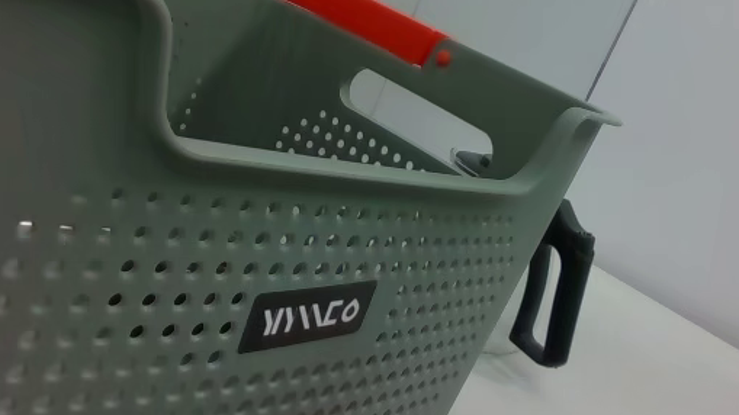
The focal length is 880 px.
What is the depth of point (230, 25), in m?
0.527
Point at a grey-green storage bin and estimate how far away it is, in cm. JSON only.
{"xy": [145, 350], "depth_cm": 25.1}
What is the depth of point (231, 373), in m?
0.280
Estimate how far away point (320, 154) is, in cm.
53.5
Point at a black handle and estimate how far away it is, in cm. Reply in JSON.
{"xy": [574, 244], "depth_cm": 56.5}
